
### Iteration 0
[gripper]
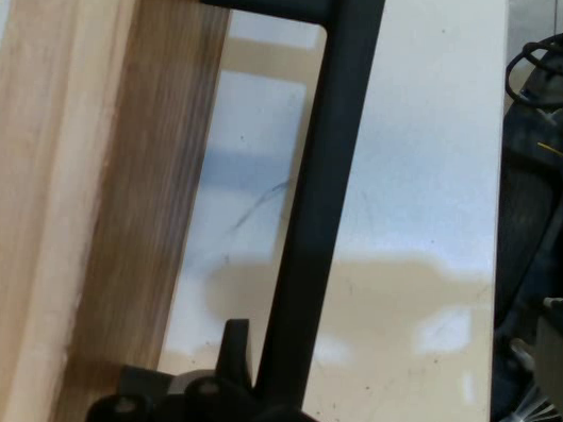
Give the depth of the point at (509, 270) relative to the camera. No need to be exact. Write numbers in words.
six hundred fifty-one millimetres

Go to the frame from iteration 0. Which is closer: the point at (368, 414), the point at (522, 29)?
the point at (368, 414)


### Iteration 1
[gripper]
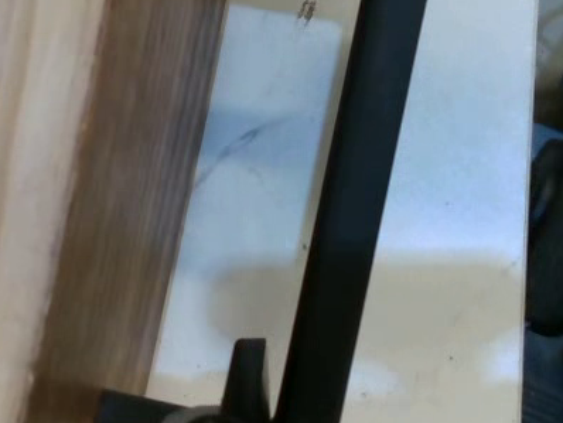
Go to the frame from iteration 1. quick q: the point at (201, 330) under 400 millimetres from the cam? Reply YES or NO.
YES

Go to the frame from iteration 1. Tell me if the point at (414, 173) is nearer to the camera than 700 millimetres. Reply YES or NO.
YES

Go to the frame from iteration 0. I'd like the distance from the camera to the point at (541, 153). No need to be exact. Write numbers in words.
six hundred sixty-seven millimetres

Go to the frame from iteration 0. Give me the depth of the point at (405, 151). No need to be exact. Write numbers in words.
two hundred sixty millimetres

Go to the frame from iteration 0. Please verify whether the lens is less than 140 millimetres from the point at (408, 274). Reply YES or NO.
NO

